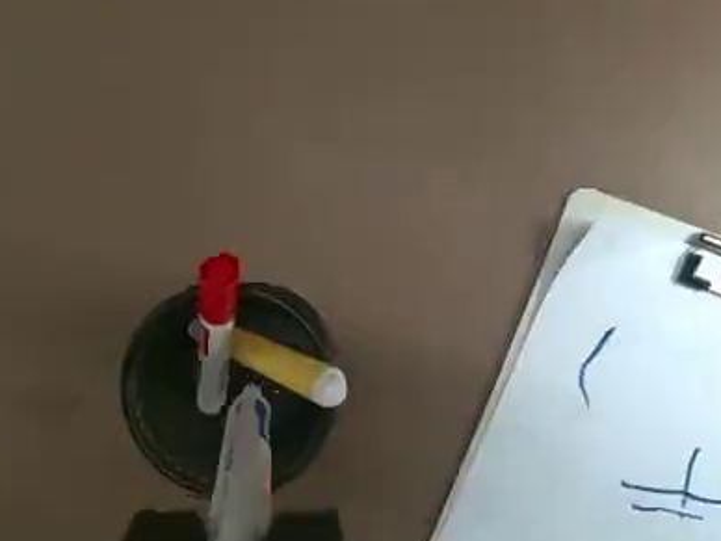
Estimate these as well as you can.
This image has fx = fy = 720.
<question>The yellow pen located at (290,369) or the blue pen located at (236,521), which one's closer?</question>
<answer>blue pen</answer>
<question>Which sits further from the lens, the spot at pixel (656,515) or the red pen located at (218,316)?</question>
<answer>spot at pixel (656,515)</answer>
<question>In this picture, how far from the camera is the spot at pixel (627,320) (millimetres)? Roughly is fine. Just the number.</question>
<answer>382</answer>
